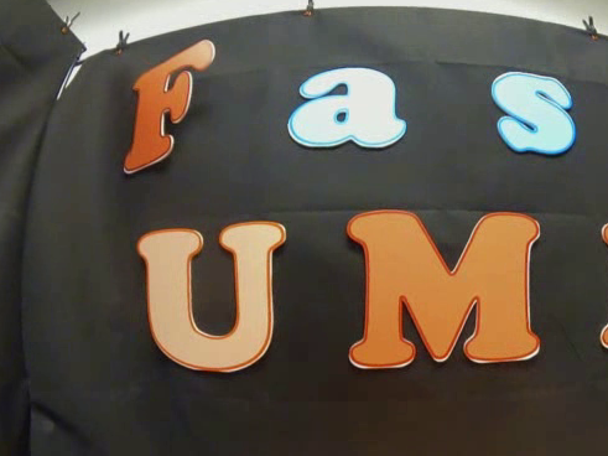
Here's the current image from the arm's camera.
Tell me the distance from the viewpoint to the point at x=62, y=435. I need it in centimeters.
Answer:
Approximately 66.5 cm
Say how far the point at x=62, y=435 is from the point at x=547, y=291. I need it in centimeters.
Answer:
Approximately 112.3 cm
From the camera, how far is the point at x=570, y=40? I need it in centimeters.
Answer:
Approximately 84.5 cm
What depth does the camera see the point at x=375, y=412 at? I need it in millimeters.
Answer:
Approximately 654 mm
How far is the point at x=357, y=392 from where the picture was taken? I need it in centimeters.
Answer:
Approximately 67.0 cm
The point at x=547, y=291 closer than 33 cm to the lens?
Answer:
No
